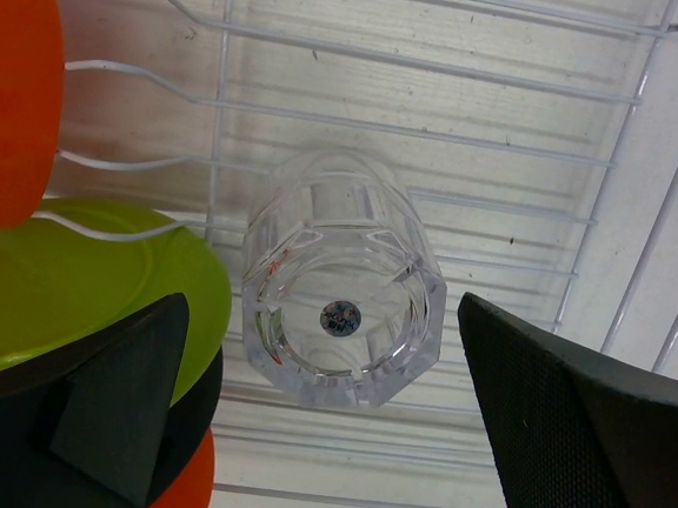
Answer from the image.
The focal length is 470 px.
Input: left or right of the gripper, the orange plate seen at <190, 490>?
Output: left
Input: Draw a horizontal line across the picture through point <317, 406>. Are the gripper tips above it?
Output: yes
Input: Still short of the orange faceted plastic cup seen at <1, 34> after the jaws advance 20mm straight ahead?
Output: yes
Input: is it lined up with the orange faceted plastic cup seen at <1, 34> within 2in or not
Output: no
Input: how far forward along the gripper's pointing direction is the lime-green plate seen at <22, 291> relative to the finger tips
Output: 8mm
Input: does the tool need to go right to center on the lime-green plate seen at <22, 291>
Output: no
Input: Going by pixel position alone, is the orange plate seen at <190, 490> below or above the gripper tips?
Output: below
